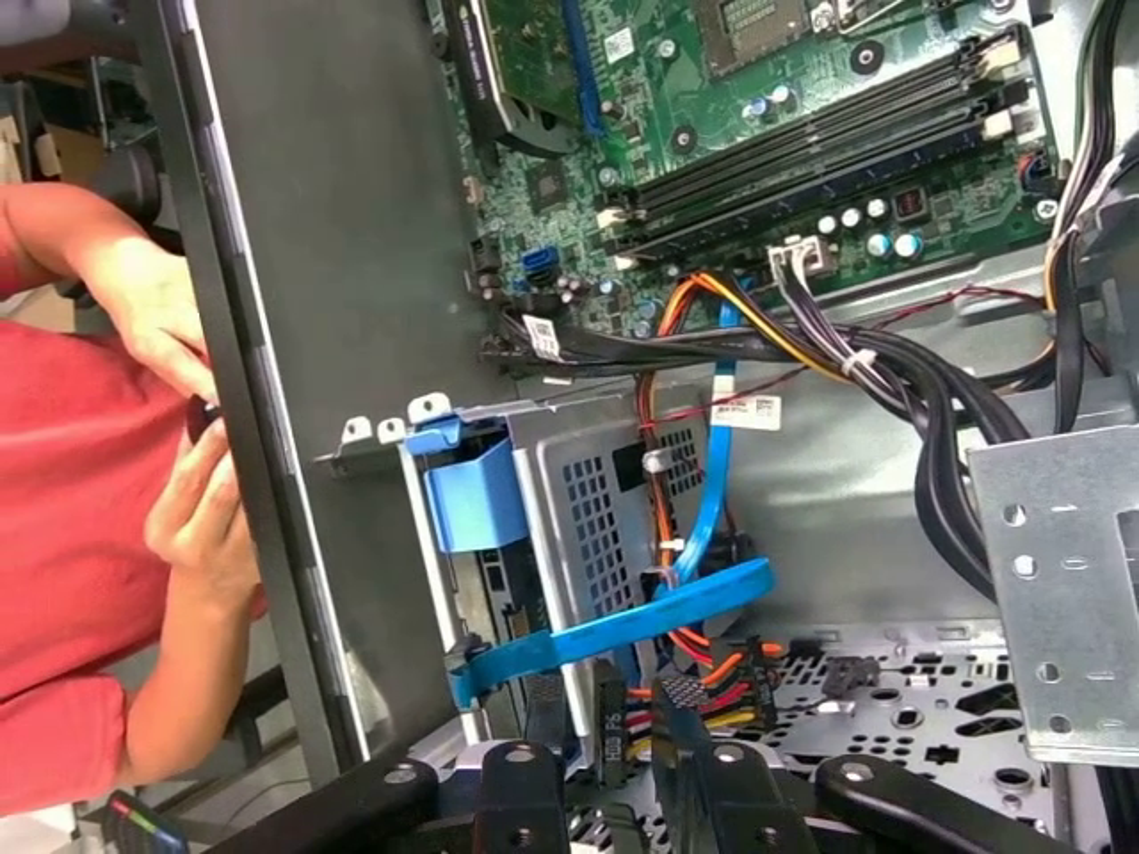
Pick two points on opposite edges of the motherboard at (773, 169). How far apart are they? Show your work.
Physical span ≈ 25.9 cm
Opposite edges: (463, 169), (1054, 169)
Span in pixels = 1054 - 463 = 591 px
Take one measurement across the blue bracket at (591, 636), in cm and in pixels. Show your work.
Physical span ≈ 8.4 cm
Opposite edges: (452, 689), (770, 569)
Span in pixels = sqrt((770 - 452)^2 + (689 - 569)^2) = 340 px
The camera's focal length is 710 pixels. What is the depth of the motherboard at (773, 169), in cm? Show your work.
Depth = focal length * physical span / span in pixels = 710 * 25.9 / 591 = 31.1 cm
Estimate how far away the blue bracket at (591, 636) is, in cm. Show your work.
Depth = focal length * physical span / span in pixels = 710 * 8.4 / 340 = 17.5 cm
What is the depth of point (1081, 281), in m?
0.185
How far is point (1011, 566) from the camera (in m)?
0.130
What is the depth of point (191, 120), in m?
0.234
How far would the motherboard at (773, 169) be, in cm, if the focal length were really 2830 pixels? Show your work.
Depth = focal length * physical span / span in pixels = 2830 * 25.9 / 591 = 124.0 cm
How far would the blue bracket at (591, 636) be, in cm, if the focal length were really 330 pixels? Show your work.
Depth = focal length * physical span / span in pixels = 330 * 8.4 / 340 = 8.2 cm
